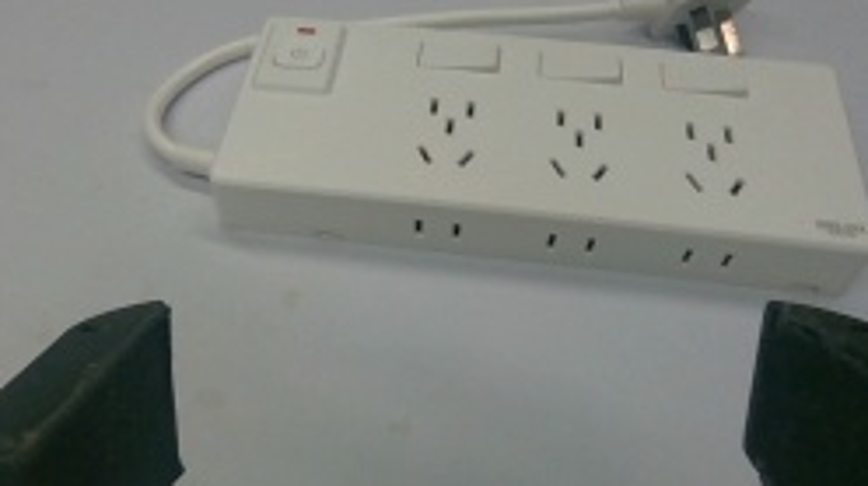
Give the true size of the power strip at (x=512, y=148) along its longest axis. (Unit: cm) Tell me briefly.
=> Estimated 20.9 cm.
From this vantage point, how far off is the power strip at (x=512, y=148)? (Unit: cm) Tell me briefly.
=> About 25.5 cm from the camera.
